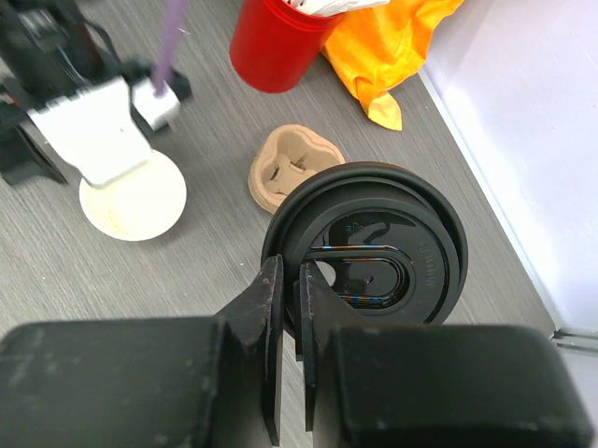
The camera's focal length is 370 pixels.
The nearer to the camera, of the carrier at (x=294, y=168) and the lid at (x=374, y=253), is the lid.
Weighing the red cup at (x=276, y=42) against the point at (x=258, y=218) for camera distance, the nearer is the red cup at (x=276, y=42).
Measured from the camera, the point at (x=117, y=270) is 39.3 cm away.
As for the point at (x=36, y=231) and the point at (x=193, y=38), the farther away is the point at (x=193, y=38).
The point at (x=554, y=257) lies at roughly 59.4 cm from the camera.
